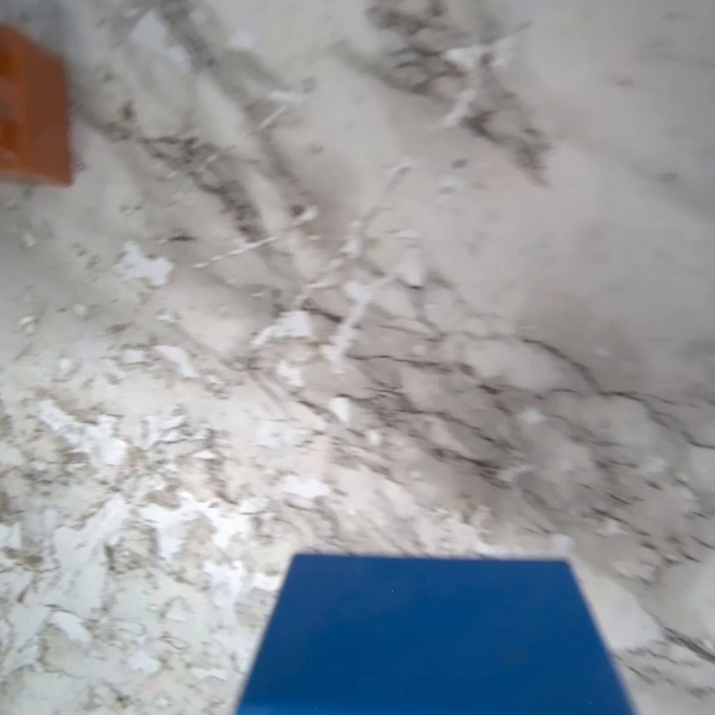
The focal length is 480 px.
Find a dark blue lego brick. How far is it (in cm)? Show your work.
Pixel: (434, 688)
Edge pixels: (245, 690), (622, 690)
Size in the image = 622 - 245 = 377 px
Real size ≈ 4.6 cm
Depth = focal length * real size / size in the image = 480 * 4.6 / 377 = 5.9 cm
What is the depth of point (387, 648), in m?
0.06
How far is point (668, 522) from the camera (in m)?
0.18
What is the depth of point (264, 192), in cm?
14.6
